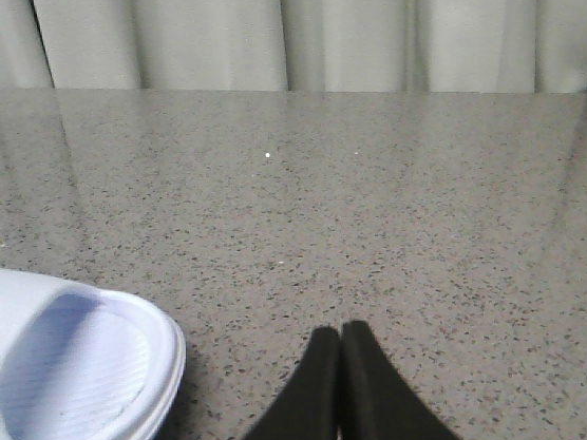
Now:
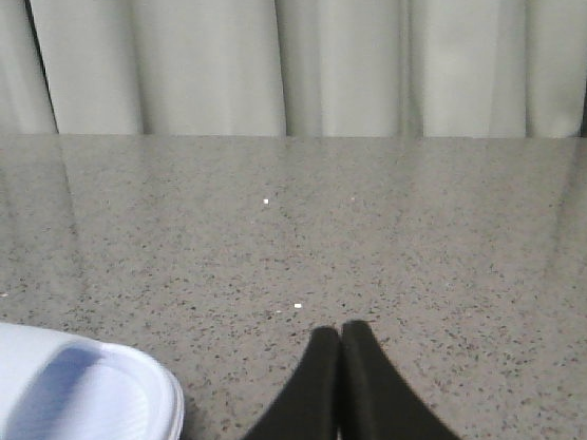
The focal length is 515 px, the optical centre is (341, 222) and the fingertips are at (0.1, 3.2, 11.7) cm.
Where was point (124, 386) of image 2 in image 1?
[124, 332]
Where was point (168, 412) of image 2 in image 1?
[169, 357]
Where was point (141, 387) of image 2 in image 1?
[142, 333]
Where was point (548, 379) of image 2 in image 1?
[555, 328]
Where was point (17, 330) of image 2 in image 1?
[15, 279]
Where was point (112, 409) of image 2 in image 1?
[113, 354]
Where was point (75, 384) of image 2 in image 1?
[75, 329]
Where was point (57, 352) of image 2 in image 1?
[55, 298]
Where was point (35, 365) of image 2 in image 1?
[32, 312]
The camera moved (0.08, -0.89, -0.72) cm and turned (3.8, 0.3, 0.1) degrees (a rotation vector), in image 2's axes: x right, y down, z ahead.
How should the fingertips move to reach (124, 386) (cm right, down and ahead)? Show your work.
In image 1: (124, 332)
Lens distortion: small
Corrected for the turn = (124, 332) rotated by (-3.8, -0.3, -0.1) degrees = (117, 369)
Disparity in y = 369 − 386 = -17 px
Pixels from centre = 369 − 222 = 147 px
Depth = (focal length × move down − pixels from centre × move ahead) ÷ disparity = (515 × (-0.89) − 147 × (-0.72)) ÷ (-17) = (-458.35 − (-105.84)) ÷ (-17) = -352.51 ÷ (-17) = 20.7 cm
Right of the camera = (x − centre x) × depth ÷ focal length = (124 − 341) × 20.7 ÷ 515 = -8.7 cm
Down from the camera = (y − centre y) × depth ÷ focal length = (386 − 222) × 20.7 ÷ 515 = 6.6 cm
Offset = (right, down, depth) − fingertips = (-8.7, 6.6, 20.7) − (0.1, 3.2, 11.7) = (-8.8, 3.4, 9.0) cm
If I closed now, would that point be between the fingertips? no
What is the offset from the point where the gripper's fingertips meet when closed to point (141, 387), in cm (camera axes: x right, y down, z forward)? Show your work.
In image 1: (142, 333)
Lens distortion: small
Corrected for the turn = (142, 333) rotated by (-3.8, -0.3, -0.1) degrees = (136, 370)
Disparity in y = 370 − 387 = -17 px
Pixels from centre = 370 − 222 = 148 px
Depth = (focal length × move down − pixels from centre × move ahead) ÷ disparity = (515 × (-0.89) − 148 × (-0.72)) ÷ (-17) = (-458.35 − (-106.56)) ÷ (-17) = -351.79 ÷ (-17) = 20.7 cm
Right of the camera = (x − centre x) × depth ÷ focal length = (141 − 341) × 20.7 ÷ 515 = -8.0 cm
Down from the camera = (y − centre y) × depth ÷ focal length = (387 − 222) × 20.7 ÷ 515 = 6.6 cm
Offset = (right, down, depth) − fingertips = (-8.0, 6.6, 20.7) − (0.1, 3.2, 11.7) = (-8.1, 3.4, 9.0) cm
If I closed now, would that point be between the fingertips? no
